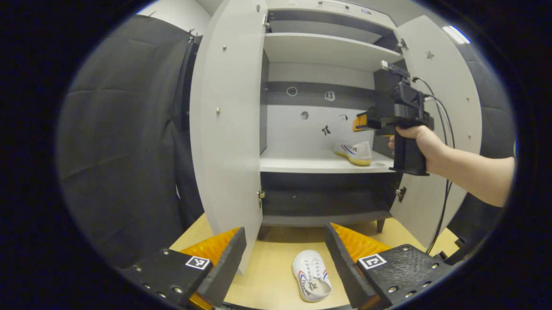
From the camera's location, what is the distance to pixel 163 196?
2.626 ft

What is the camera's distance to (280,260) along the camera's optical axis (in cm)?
41.7

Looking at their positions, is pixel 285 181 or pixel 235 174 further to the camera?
pixel 285 181

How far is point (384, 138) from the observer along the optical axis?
1.838ft

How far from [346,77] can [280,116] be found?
15.51 inches

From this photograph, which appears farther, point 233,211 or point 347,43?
point 347,43

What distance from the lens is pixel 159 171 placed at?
799mm

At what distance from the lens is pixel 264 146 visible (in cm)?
63.8

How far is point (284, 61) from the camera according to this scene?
57.5cm

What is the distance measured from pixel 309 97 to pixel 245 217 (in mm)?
599

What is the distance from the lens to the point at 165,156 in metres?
0.83

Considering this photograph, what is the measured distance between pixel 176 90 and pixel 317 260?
124.5cm

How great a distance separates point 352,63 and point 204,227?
1.07 metres

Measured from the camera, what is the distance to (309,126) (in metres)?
0.67

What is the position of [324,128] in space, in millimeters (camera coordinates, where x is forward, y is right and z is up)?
(670, 219, 139)

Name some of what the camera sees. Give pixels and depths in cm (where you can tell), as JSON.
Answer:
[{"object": "tall white shoe cabinet", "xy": [324, 48], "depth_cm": 41.5}, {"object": "pale wooden floor", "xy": [266, 275]}]

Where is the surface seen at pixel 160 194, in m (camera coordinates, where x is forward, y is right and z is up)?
(0.785, -0.772, -0.300)

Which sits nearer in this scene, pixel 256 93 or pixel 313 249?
pixel 256 93
